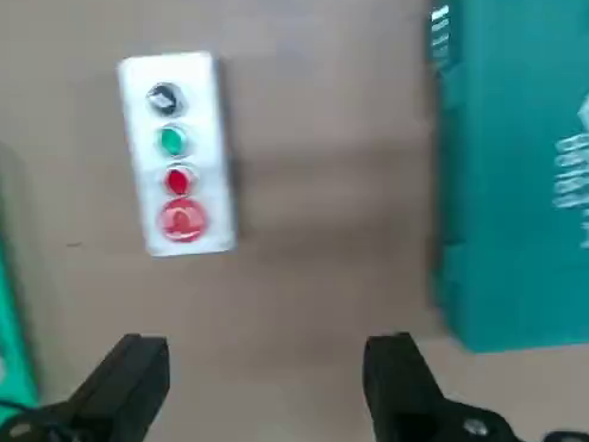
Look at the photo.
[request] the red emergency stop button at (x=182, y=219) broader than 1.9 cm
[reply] Yes
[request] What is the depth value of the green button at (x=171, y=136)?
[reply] I'd estimate 37.0 cm.
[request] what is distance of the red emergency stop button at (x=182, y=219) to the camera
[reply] The red emergency stop button at (x=182, y=219) sits about 37.9 cm away.
